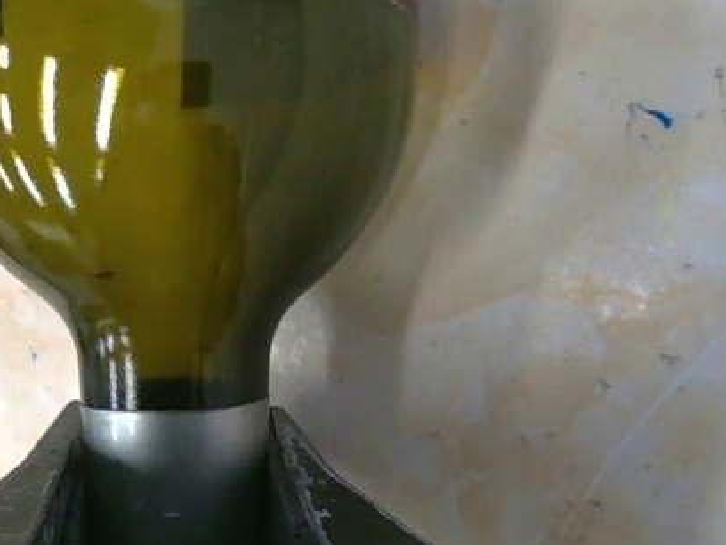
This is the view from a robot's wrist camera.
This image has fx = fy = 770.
**Figure out whether the spot at pixel x=47, y=47 or the spot at pixel x=495, y=31 is nearer the camera.**
the spot at pixel x=47, y=47

**Distance of the spot at pixel x=634, y=517 from the lens?**
It's roughly 12.4 cm from the lens.

**Not the pixel distance, the real one: how far is the spot at pixel x=630, y=148 from the spot at pixel x=675, y=510?**
Straight line: 5.4 cm.

**Quick one: the spot at pixel x=675, y=510 or the spot at pixel x=146, y=82, which is farther out from the camera?**
My answer is the spot at pixel x=675, y=510.

**Tell me the distance between the spot at pixel x=47, y=47 and the spot at pixel x=614, y=360.**
About 9.3 cm.

